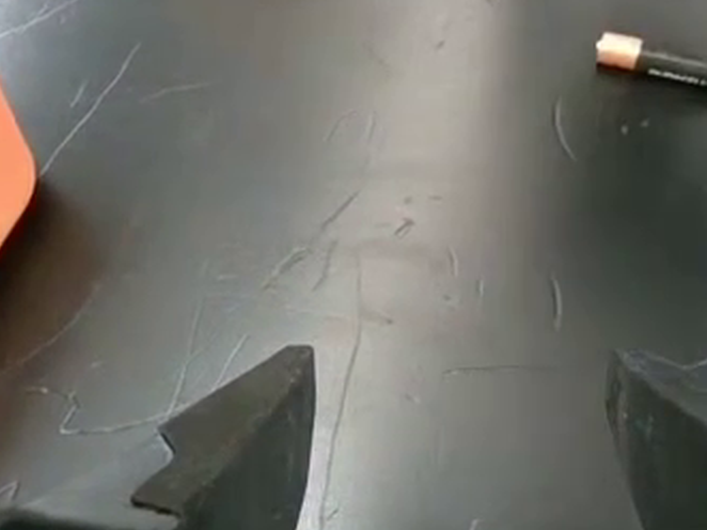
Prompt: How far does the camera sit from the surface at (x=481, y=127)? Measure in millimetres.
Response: It's roughly 245 millimetres from the lens.

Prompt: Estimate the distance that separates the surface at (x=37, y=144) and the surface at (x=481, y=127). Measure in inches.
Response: About 6.1 inches, straight-line.

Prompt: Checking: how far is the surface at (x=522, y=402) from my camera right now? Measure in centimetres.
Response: 18.9 centimetres.

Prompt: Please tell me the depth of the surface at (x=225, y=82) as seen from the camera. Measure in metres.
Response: Approximately 0.261 metres.

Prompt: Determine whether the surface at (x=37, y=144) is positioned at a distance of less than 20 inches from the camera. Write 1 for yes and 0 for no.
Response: 1

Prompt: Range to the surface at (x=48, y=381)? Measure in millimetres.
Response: 196 millimetres, roughly.

